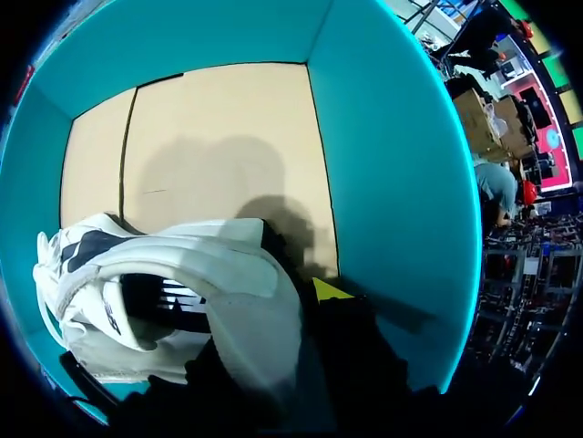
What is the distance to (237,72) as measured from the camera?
0.165 meters

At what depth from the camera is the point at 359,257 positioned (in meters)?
0.136

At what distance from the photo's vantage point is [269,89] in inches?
6.76

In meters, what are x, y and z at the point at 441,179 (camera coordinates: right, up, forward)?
(0.058, 0.012, 0.061)

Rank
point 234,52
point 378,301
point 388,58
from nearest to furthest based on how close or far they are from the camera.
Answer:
point 388,58
point 378,301
point 234,52

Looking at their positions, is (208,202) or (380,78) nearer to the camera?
(380,78)

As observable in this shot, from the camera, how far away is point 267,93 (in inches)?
6.73

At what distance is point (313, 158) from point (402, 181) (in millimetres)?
104

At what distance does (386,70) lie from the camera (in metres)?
0.074

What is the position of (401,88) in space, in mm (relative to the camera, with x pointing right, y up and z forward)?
(51, 58, 70)

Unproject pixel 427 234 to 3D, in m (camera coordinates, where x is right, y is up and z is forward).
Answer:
(0.059, -0.011, 0.071)

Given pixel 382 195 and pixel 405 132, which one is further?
pixel 382 195

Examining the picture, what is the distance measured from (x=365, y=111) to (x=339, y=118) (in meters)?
0.038

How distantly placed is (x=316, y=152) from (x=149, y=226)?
0.569 ft

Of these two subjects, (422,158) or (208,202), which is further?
(208,202)

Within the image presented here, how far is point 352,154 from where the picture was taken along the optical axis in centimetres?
13.1

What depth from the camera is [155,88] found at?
14.4 centimetres

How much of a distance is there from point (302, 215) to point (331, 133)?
77 mm

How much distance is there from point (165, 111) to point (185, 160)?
6.6cm

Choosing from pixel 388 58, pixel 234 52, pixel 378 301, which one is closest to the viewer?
pixel 388 58

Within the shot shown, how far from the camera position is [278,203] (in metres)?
0.167

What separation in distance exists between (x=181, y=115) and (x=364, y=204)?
0.186 metres

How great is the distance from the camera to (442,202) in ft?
0.202
